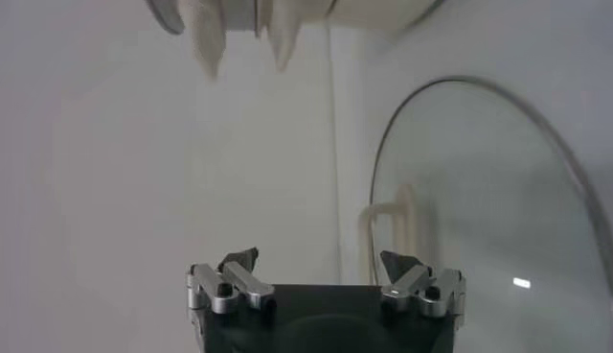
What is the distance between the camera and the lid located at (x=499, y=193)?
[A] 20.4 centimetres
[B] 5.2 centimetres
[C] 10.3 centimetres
A
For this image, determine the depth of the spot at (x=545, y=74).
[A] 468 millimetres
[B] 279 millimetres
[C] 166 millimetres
C
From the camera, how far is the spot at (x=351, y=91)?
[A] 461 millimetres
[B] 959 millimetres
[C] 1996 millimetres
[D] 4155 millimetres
A
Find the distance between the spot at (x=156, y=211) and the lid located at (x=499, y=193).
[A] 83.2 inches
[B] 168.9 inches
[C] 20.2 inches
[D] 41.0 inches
C
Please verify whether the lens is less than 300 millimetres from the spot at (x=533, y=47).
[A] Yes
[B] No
A
